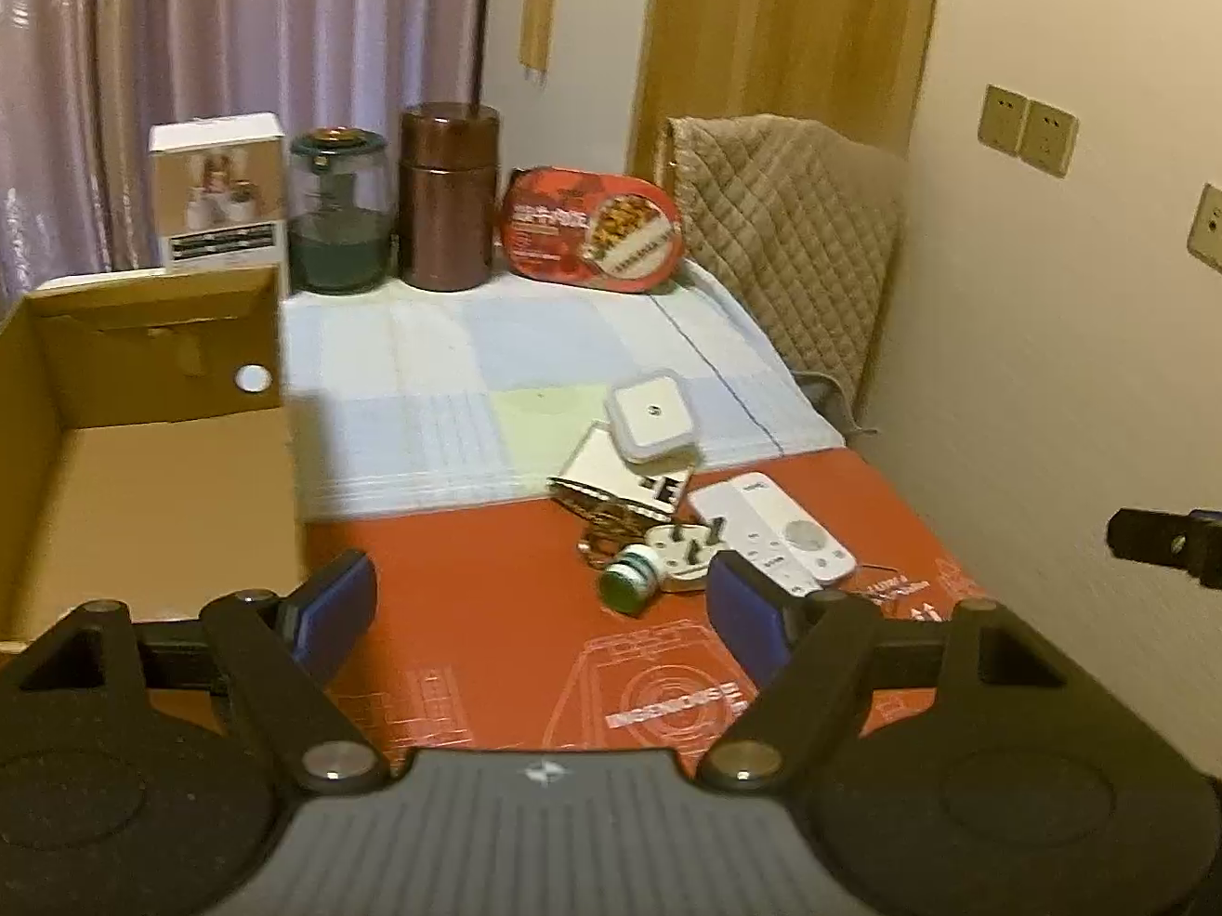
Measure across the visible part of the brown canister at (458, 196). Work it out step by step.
Real size: about 10.4 cm
Endpoints: (398, 195), (495, 198)
Size in pixels = sqrt((495 - 398)^2 + (198 - 195)^2) = 97 px
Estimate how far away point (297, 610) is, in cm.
10.5
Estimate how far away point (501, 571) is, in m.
0.43
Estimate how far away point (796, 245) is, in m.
0.92
